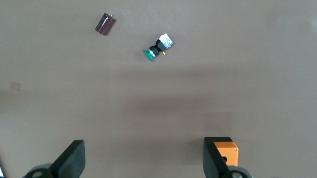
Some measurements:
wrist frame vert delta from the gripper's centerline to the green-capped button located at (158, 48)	8.0 centimetres up
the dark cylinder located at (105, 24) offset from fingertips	12.5 centimetres to the left, 14.2 centimetres up, 38.0 centimetres forward
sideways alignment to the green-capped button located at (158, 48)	1.2 centimetres to the right
